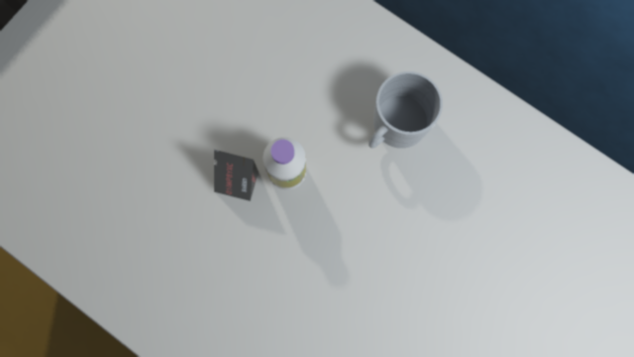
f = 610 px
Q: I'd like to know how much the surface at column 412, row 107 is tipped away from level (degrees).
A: 1°
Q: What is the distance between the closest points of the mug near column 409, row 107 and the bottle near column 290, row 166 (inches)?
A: 4 inches
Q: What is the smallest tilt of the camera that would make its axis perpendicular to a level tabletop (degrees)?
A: 12°
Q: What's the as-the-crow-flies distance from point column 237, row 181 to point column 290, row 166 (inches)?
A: 4 inches
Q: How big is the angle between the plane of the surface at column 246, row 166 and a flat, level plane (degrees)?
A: 60°
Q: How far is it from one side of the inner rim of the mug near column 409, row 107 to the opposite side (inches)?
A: 3 inches
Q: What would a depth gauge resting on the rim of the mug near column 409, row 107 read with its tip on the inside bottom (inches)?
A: 3 inches
